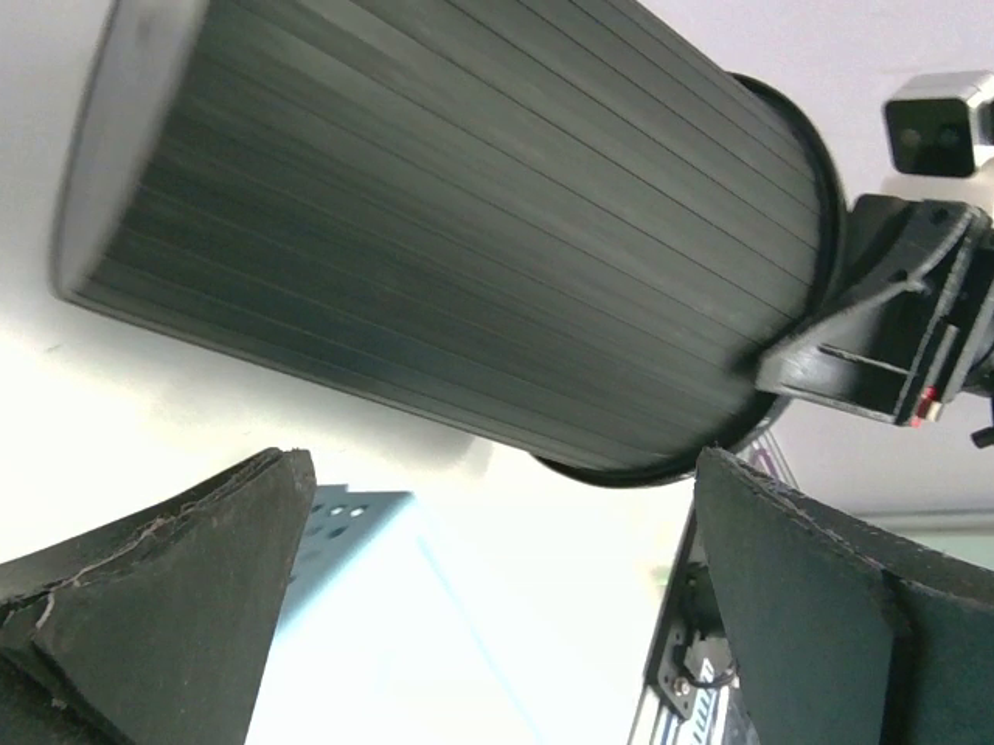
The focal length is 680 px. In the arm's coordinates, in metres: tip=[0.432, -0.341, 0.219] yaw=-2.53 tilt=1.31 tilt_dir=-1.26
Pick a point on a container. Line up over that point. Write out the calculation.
Container: pixel (458, 204)
Spot straight below the gripper: (145, 515)
Offset right in the image ~ 0.013 m
Offset up in the image ~ 0.083 m
Image right, in the arm's axes = (cos(yaw), sin(yaw)) = (cos(-2.53), sin(-2.53)) = (-0.819, -0.574)
Image up, in the arm's axes = (-sin(yaw), cos(yaw)) = (0.574, -0.819)
Move = offset right * image right + offset up * image up = 0.013 * (-0.819, -0.574) + 0.083 * (0.574, -0.819) = (0.037, -0.075) m
Goal = tip + move = (0.432, -0.341) + (0.037, -0.075) = (0.469, -0.416) m
Length of the move = sqrt(0.037**2 + (-0.075)**2) = 0.084 m
Lined up before moving (within 0.02 m)? 0.084 >= 0.02, so no
